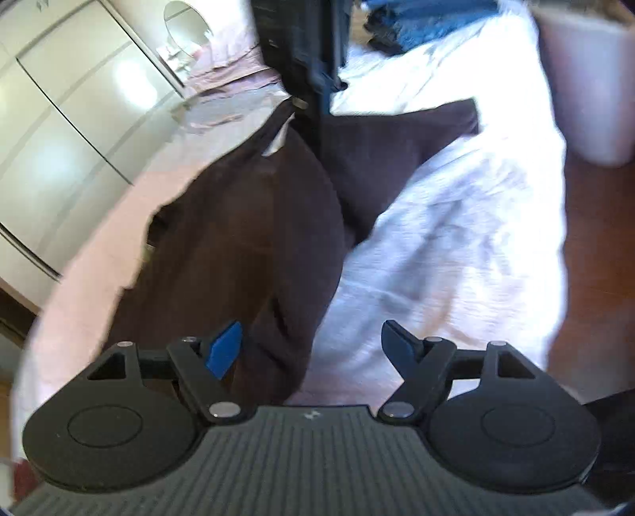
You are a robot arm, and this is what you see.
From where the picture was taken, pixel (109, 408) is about 5.1 cm away.
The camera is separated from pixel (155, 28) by 135.4 cm.
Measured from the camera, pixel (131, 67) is 149.4 cm away.
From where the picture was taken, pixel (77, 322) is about 50.0 cm away.
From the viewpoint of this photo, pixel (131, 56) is 146.0 cm away.
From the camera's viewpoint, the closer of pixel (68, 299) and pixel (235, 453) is pixel (235, 453).
